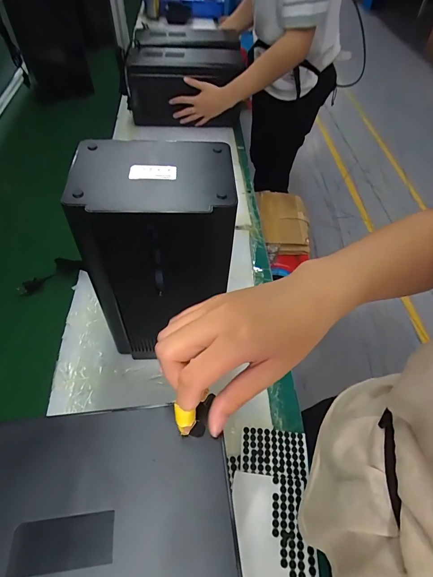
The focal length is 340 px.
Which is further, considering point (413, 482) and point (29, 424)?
point (413, 482)

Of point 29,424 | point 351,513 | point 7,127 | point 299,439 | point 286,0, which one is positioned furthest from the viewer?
point 7,127

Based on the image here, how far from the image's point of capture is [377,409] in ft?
1.273

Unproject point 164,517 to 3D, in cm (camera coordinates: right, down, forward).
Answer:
(-3.0, 13.4, 20.0)

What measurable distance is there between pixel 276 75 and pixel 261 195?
1.261 ft

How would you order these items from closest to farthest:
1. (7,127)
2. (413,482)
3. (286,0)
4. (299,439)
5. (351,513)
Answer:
(413,482) → (351,513) → (299,439) → (286,0) → (7,127)

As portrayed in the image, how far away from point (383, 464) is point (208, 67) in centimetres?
108.7

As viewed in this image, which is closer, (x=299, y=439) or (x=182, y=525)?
(x=182, y=525)

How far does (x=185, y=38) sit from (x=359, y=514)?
1370 millimetres

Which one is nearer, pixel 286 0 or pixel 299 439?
pixel 299 439

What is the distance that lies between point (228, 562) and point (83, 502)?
0.090 metres

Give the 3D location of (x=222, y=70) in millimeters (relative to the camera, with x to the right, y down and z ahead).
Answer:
(17, -657, 1026)

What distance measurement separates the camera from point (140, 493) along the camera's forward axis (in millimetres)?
207

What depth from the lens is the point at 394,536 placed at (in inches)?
12.19

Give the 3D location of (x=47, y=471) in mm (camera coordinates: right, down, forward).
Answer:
(-104, 113, 210)

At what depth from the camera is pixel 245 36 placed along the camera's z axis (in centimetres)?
210.8

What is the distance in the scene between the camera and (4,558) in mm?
184

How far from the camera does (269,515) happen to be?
49.1 cm

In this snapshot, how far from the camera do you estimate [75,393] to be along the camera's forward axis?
58.6 centimetres

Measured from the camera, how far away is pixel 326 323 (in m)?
0.249

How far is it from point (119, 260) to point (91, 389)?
286 millimetres

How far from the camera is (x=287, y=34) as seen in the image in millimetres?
877

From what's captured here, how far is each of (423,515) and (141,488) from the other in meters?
0.223
